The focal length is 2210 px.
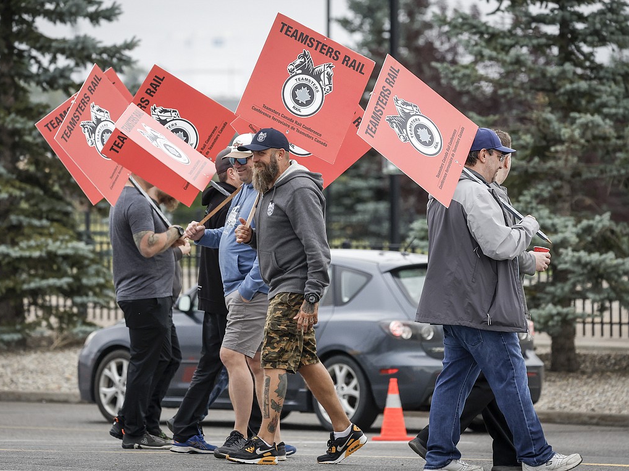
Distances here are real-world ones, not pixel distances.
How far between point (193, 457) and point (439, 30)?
46.3 meters

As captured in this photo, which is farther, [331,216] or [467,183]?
[331,216]

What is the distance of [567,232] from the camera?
2540cm

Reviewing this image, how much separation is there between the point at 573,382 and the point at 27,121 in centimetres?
947

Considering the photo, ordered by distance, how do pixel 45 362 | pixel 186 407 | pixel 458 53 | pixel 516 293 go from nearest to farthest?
1. pixel 516 293
2. pixel 186 407
3. pixel 45 362
4. pixel 458 53

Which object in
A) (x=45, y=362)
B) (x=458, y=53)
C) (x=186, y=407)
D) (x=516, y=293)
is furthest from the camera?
(x=458, y=53)

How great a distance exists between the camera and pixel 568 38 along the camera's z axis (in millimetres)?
27400

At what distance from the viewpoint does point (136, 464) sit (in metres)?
13.1

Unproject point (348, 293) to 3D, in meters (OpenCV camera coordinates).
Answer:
(0.30, 0.52, 19.81)

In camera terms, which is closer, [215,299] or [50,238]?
[215,299]

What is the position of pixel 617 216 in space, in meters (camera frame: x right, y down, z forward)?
(7.61, -0.47, 55.52)

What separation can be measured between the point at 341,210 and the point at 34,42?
3145 cm

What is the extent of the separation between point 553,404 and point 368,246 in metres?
15.9

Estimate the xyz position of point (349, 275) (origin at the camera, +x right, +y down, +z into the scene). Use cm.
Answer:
(31, 36, 1997)

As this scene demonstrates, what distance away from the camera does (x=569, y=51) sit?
27.4m

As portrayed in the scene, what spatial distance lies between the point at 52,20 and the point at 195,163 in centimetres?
1777

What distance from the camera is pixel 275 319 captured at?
12.7m

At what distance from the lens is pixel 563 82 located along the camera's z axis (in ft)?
87.8

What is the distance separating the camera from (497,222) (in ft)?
37.4

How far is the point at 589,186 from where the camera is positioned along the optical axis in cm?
2920

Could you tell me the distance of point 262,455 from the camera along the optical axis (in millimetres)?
12898

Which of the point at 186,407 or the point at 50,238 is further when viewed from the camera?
the point at 50,238

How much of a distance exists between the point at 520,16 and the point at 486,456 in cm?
1271
